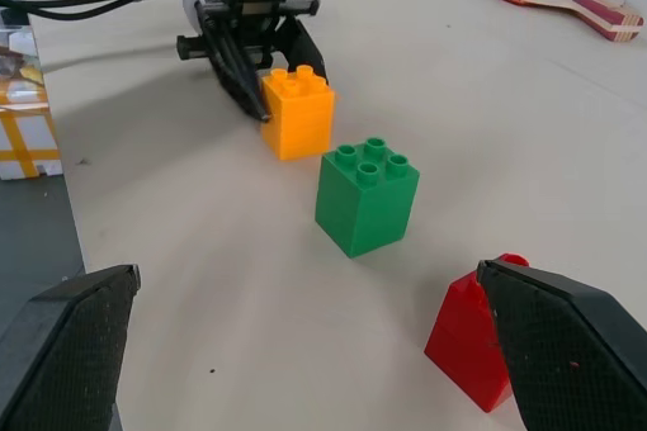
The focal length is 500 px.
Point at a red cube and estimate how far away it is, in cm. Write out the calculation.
Position in the image: (463, 342)
Edge pixels: (446, 294), (480, 407)
Apparent size = √((480 - 446)² + (407 - 294)²) = 118 px
True size ≈ 4.2 cm
Distance = focal length · true size / apparent size = 500 · 4.2 / 118 = 17.8 cm
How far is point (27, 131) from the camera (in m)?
1.352
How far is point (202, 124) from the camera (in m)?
0.317
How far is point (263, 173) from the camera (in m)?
0.281
